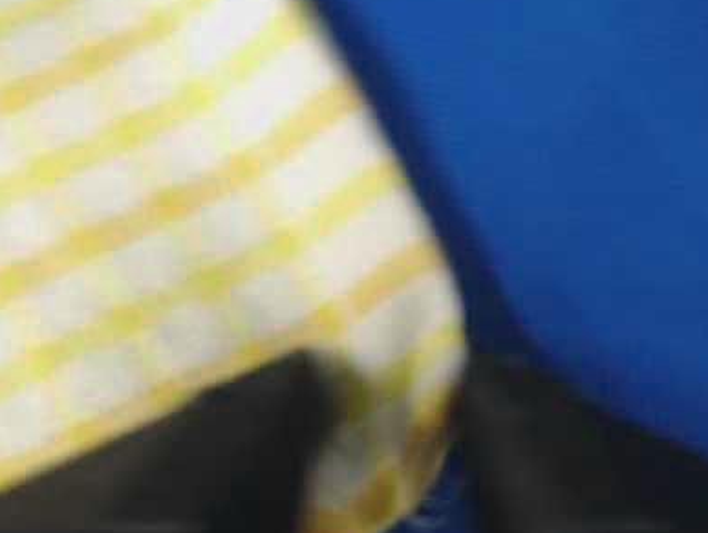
Depth ordering question: the spot at pixel x=361, y=286 in front of the spot at pixel x=516, y=154 relative to the camera?
yep

Which would the camera see as farther away: the spot at pixel x=149, y=464 or the spot at pixel x=216, y=202?
the spot at pixel x=216, y=202

Depth reading at the spot at pixel x=32, y=405? Roughly is fine. Say it as you would aloud.
fifteen centimetres

From where this photo was taken, how far away is the spot at pixel x=169, y=140? Roughly is fine. Say it as you would aloud.
sixteen centimetres

How far into the scene is the spot at pixel x=332, y=402, counting from the camera? Roughly is fine. Say it as you would aloud.
fifteen centimetres

